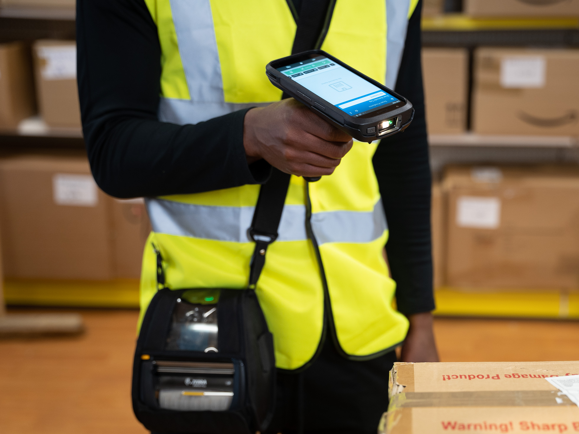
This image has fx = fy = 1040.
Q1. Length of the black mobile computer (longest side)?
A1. approximately 6.3 inches

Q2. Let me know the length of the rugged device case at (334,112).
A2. approximately 6.2 inches

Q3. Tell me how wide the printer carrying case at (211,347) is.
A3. approximately 6.6 inches

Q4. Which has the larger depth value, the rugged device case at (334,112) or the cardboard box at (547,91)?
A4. the cardboard box

